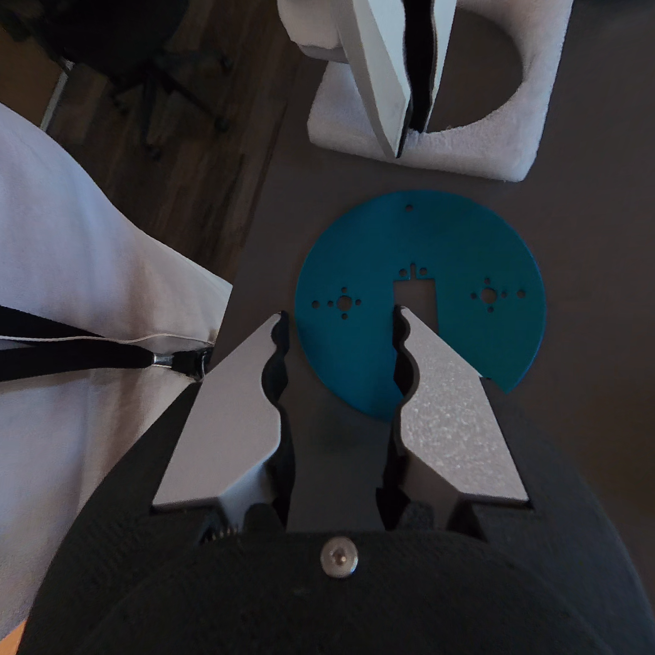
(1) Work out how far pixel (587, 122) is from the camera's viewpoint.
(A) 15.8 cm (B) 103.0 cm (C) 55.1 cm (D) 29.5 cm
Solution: (A) 15.8 cm
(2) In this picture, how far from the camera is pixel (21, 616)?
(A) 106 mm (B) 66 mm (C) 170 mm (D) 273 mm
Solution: (C) 170 mm
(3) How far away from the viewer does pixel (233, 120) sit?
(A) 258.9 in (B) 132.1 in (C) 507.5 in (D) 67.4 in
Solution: (D) 67.4 in
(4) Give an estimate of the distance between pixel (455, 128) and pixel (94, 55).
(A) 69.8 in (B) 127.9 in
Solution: (A) 69.8 in
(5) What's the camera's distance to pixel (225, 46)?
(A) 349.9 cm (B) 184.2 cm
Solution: (B) 184.2 cm
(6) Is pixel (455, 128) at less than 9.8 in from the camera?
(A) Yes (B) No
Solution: (A) Yes
